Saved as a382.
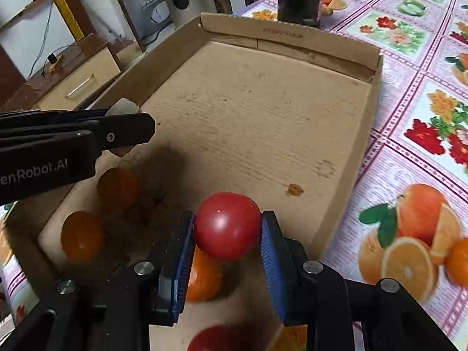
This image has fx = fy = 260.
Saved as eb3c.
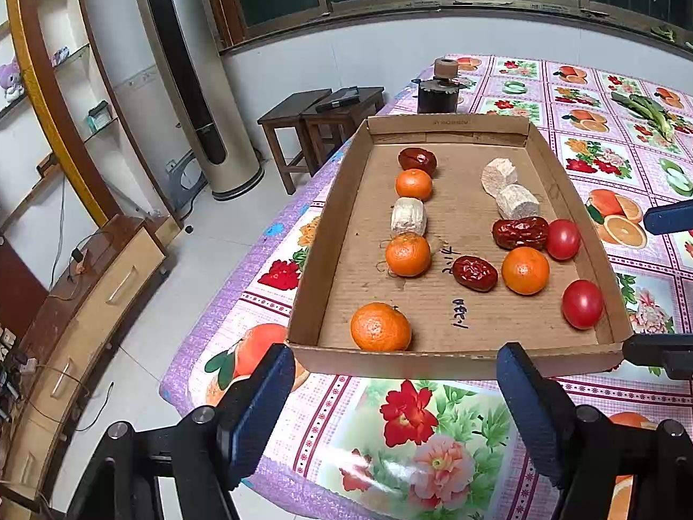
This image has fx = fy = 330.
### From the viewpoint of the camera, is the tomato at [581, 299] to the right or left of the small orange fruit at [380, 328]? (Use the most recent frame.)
right

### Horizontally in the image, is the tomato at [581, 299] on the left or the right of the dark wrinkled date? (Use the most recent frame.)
right

